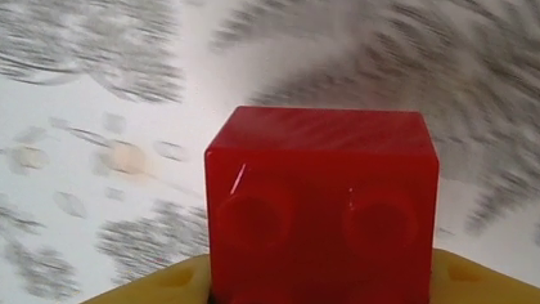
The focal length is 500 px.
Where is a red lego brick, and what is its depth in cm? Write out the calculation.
Position in the image: (322, 196)
Edge pixels: (211, 251), (431, 251)
Span in the image = 431 - 211 = 220 px
Actual span ≈ 3.3 cm
Distance = focal length · actual span / span in the image = 500 · 3.3 / 220 = 7.5 cm
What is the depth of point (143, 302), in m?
0.072
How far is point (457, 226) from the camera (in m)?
0.133
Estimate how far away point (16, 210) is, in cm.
14.1
